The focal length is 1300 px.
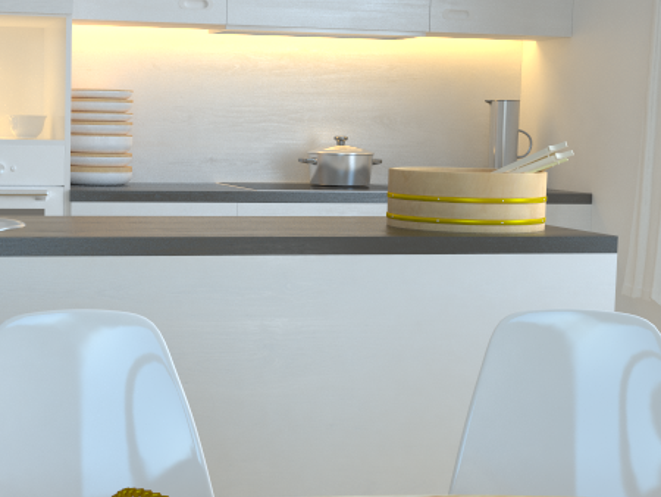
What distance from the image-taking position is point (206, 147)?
5.17 meters

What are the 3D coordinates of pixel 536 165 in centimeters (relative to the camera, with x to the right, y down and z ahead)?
(47, -19, 307)

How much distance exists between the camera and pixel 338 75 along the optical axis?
5.33 m

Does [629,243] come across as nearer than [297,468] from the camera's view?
No

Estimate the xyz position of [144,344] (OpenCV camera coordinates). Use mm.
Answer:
(-285, 148, 1984)

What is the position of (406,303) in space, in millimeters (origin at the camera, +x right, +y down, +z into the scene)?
(163, 121, 2903)

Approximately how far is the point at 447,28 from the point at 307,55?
582 millimetres

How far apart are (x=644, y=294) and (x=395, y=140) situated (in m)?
1.29

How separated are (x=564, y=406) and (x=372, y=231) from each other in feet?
3.06

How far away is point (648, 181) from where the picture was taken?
15.2ft

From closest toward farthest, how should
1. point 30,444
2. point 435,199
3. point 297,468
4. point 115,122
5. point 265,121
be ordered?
point 30,444, point 297,468, point 435,199, point 115,122, point 265,121

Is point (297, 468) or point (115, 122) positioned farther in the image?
point (115, 122)

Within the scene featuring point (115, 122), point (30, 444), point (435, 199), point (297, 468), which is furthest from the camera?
point (115, 122)

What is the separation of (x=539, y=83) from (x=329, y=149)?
971mm

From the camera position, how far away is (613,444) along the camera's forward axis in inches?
84.5

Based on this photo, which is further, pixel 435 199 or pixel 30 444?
pixel 435 199

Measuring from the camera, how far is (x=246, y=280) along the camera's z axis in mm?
2770

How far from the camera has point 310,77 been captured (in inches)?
208

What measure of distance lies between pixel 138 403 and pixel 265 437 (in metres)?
0.88

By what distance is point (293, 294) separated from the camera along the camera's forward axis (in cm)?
281

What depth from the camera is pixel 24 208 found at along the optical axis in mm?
4374

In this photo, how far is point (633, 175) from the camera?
4851mm

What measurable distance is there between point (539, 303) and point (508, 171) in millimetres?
311
